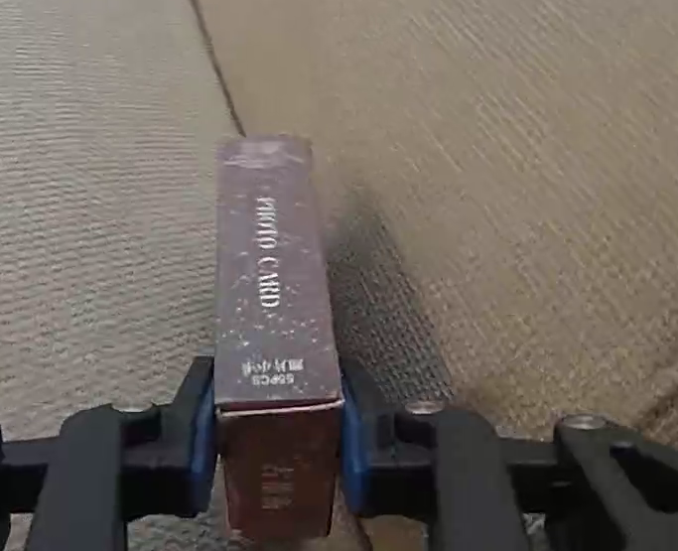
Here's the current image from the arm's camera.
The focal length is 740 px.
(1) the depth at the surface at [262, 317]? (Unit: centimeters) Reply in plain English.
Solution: It's roughly 13.6cm from the lens.
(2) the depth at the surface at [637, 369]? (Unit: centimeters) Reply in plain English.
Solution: It's roughly 12.3cm from the lens.
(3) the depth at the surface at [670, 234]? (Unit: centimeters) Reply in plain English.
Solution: It's roughly 12.4cm from the lens.
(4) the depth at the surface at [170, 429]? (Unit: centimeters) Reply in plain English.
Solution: It's roughly 10.8cm from the lens.
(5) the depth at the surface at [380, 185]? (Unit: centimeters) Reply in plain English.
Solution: It's roughly 18.1cm from the lens.
